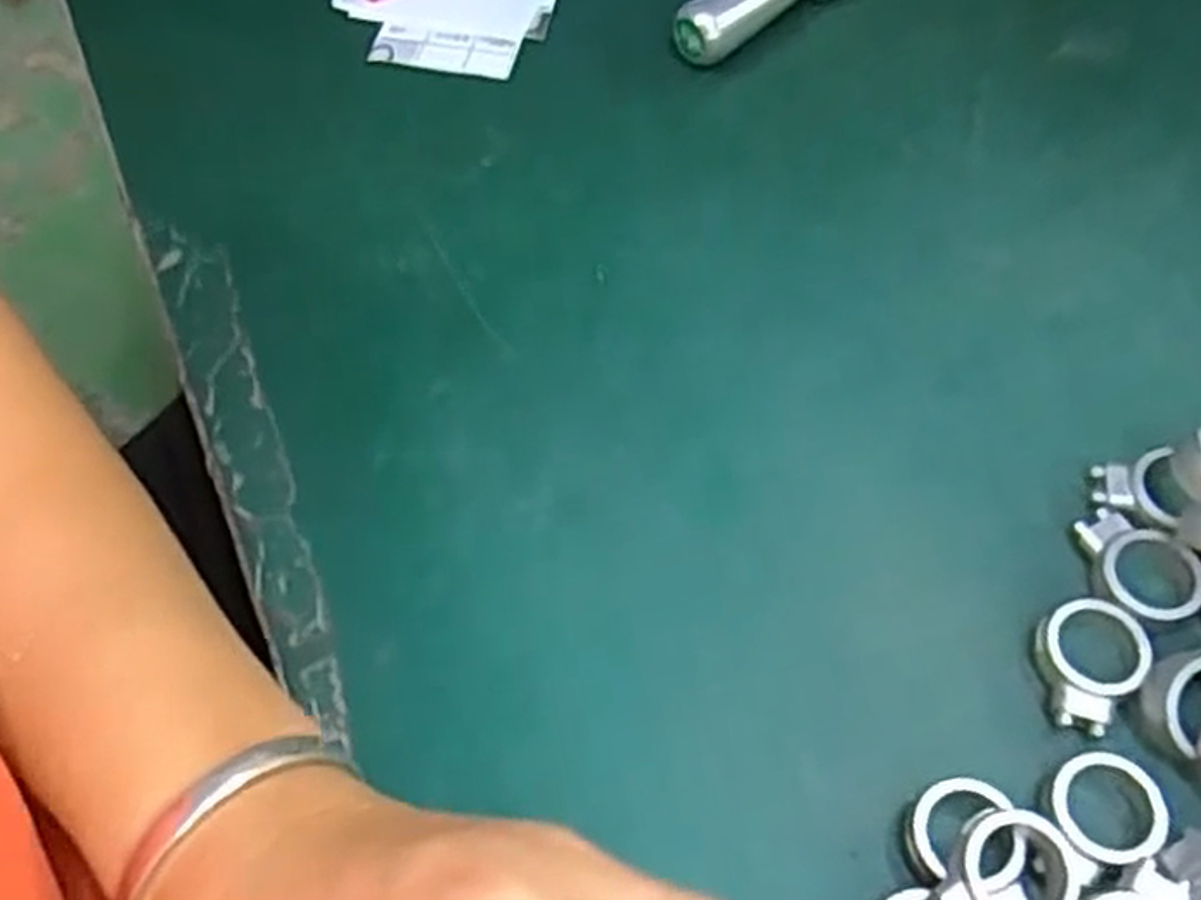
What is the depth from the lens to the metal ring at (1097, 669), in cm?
29.0
